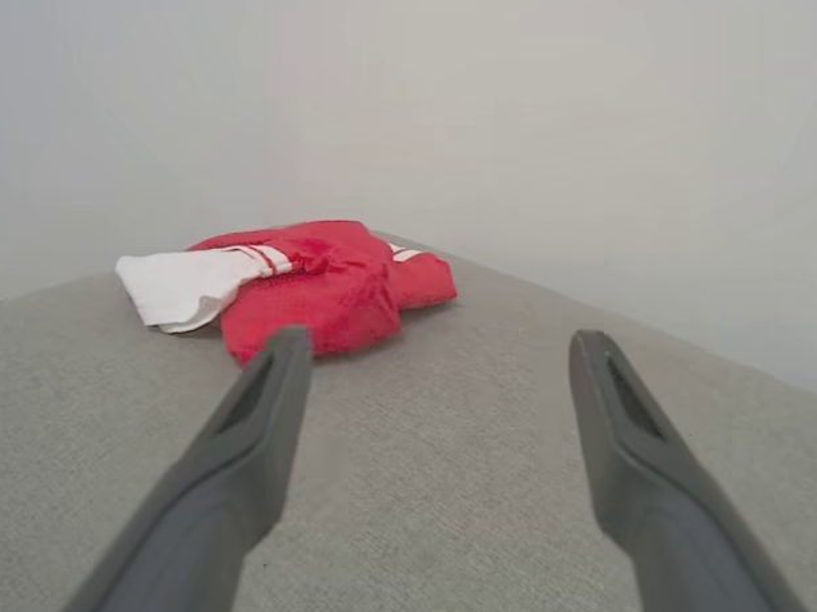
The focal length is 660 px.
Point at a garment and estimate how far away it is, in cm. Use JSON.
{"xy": [312, 276], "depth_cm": 43.0}
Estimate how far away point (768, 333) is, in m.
0.616
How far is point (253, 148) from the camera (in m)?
1.117
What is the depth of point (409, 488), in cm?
30.4
